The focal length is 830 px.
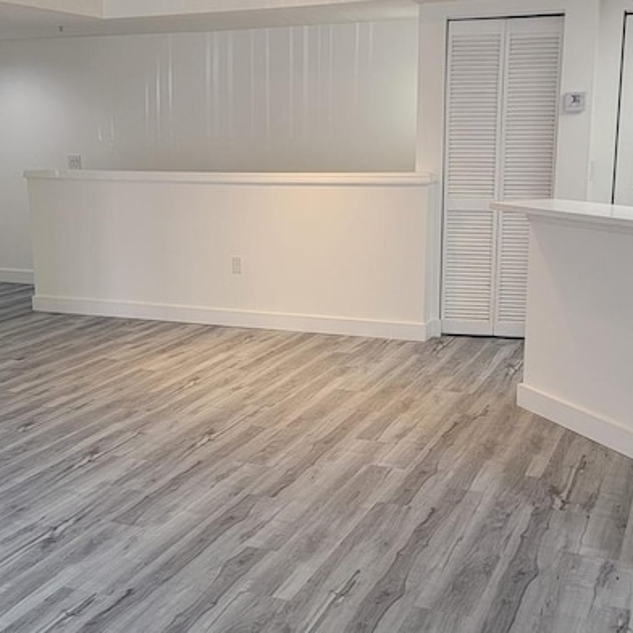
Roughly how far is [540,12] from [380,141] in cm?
159

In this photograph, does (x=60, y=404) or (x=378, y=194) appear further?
(x=378, y=194)

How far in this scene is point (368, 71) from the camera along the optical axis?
6255mm

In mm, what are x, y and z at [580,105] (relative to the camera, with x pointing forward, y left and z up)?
(5113, -1611, 1287)

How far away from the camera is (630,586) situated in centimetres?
253

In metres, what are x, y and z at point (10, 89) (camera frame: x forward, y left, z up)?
(7.47, 2.77, 2.05)

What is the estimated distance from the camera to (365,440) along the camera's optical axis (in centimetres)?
379

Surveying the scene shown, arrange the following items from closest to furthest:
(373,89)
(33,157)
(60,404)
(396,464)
(396,464), (60,404), (373,89), (33,157)

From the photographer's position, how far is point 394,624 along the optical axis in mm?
2340

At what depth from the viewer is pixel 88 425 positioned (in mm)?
3977

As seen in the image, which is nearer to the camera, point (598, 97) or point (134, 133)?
point (598, 97)

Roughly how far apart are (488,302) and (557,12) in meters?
1.87

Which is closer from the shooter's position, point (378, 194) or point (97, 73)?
point (378, 194)

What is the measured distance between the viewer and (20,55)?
7.36m

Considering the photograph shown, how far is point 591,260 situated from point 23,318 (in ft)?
14.3

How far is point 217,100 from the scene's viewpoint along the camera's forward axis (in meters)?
6.78

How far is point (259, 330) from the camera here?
5.97 m

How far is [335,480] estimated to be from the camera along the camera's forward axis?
11.0ft

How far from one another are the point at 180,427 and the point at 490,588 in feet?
6.18

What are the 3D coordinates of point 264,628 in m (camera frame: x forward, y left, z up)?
(2.31, 0.15, -0.88)

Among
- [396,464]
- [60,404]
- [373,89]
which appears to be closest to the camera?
[396,464]

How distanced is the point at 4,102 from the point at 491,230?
4.68 meters

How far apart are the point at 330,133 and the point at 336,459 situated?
3.55m
